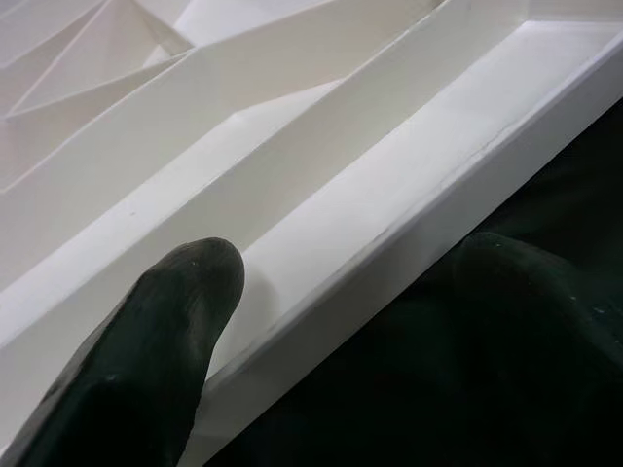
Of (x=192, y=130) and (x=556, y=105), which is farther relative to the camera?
(x=192, y=130)

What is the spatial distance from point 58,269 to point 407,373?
140mm

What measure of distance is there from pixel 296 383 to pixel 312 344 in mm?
15

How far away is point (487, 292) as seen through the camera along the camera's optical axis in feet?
0.28

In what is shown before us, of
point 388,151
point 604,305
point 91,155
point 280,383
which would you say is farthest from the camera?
point 91,155

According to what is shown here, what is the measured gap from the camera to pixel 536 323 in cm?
7.1

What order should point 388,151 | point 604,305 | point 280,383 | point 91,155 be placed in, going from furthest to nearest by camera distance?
point 91,155 > point 388,151 > point 280,383 > point 604,305

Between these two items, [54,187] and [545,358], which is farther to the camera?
[54,187]

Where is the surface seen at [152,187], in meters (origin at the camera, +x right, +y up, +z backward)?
(-0.069, 0.019, -0.171)

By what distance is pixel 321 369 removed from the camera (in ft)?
0.36

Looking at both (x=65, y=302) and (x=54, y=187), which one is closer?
(x=65, y=302)

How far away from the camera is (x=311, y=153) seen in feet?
0.45

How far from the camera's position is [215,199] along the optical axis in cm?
12.3

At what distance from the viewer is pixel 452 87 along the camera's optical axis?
0.14m

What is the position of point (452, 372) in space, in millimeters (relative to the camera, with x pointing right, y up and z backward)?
(34, -34, -98)

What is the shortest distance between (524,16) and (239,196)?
124 mm

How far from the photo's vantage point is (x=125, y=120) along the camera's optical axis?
0.547 feet

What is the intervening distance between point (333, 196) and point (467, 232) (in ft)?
0.15

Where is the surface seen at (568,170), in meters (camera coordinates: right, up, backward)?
(0.076, 0.018, -0.117)

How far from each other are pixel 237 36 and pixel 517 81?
108mm

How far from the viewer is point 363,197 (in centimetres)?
13.2

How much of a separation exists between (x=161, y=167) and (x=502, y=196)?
0.462ft

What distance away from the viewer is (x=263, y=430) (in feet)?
0.34
